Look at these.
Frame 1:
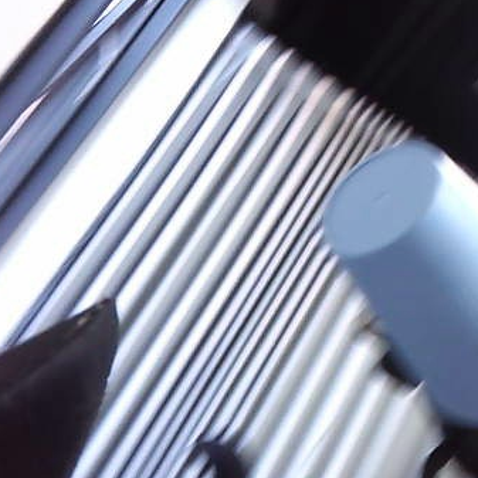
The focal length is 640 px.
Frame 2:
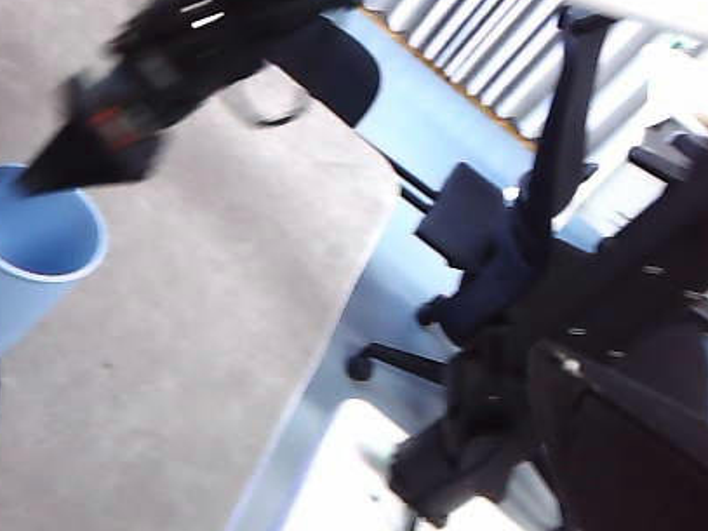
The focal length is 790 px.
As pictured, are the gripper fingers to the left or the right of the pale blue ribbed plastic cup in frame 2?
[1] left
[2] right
2

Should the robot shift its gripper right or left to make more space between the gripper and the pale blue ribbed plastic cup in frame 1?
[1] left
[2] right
1

